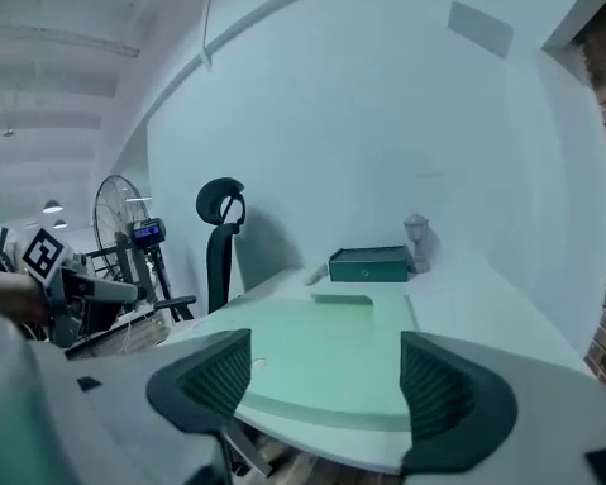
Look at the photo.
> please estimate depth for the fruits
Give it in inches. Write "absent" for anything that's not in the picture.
absent
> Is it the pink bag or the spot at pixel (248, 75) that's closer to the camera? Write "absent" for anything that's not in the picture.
absent
> Locate the box and estimate the distance from the camera (inches). Write "absent" for anything that's not in the picture.
(368, 265), 21.3in
